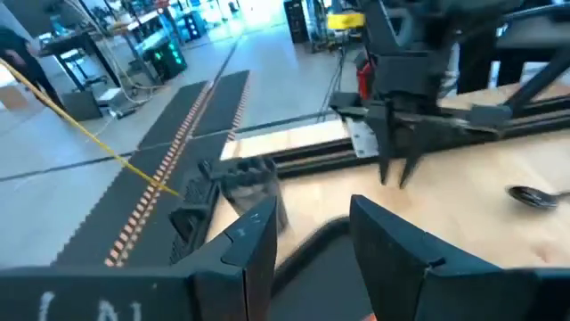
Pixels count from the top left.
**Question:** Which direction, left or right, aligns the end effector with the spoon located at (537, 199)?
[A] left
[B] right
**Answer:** B

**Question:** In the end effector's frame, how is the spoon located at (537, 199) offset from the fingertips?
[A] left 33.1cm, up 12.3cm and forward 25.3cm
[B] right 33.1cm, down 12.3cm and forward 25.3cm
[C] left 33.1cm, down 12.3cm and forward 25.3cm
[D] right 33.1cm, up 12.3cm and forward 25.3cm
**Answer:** B

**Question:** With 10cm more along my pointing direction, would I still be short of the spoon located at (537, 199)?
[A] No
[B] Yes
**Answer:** B

